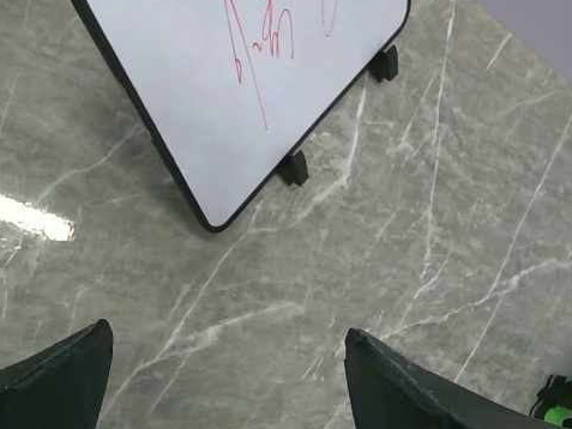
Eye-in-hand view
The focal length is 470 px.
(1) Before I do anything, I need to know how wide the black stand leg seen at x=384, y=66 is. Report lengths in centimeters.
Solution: About 2.8 cm
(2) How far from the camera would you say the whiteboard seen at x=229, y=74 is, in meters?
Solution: About 0.307 m
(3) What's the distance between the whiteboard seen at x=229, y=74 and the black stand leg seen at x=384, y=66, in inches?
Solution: About 8.1 in
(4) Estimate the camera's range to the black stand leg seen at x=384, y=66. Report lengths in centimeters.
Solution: About 44.1 cm
